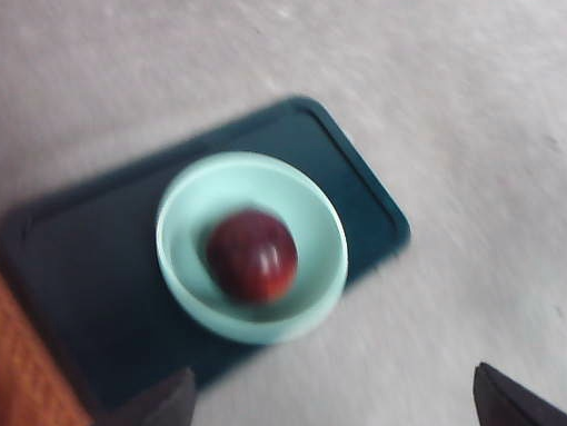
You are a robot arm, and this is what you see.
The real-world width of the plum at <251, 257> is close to 5.8 cm.
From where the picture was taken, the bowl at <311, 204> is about 35.9 cm away.
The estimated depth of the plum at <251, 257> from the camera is 32.3 cm.
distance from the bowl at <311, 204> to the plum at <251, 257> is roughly 6.4 cm
